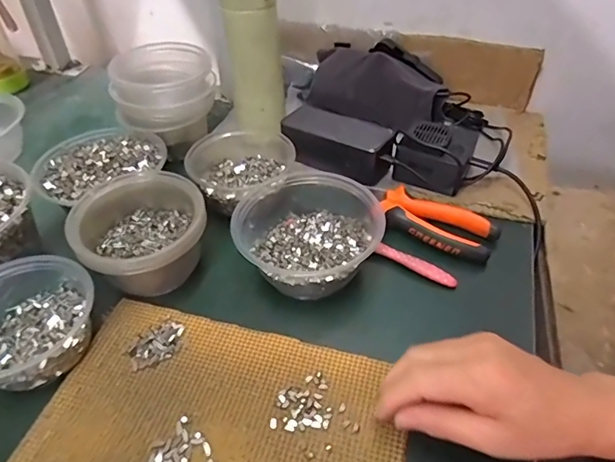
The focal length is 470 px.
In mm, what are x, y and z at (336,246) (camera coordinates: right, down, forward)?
(29, 16, 455)

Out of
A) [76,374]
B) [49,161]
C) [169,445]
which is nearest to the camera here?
[169,445]

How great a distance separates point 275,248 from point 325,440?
0.629 ft

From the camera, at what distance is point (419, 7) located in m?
0.633

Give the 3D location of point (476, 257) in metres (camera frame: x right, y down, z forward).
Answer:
(0.163, 0.025, 0.448)

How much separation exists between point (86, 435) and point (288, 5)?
0.604m

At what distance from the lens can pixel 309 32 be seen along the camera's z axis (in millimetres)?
647

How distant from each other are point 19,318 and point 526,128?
60.6cm

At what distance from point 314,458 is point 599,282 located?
0.330 metres

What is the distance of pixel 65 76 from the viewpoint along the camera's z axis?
0.740 m

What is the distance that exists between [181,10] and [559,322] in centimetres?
67.4

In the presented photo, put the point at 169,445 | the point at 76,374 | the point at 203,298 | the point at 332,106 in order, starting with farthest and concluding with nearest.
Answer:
the point at 332,106 > the point at 203,298 > the point at 76,374 > the point at 169,445

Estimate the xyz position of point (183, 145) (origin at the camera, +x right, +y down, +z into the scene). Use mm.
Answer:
(-153, -106, 576)

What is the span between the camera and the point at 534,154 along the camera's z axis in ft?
1.856

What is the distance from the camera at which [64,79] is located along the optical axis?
2.416ft

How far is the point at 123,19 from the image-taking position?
76.1cm

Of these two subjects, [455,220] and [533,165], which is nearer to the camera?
[455,220]

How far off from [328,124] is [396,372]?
316 mm

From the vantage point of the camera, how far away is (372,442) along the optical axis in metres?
0.328

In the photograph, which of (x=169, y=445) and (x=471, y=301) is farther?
(x=471, y=301)

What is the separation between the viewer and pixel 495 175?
53.2 cm

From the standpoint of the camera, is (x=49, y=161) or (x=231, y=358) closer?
(x=231, y=358)

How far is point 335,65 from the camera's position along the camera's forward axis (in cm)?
60.8
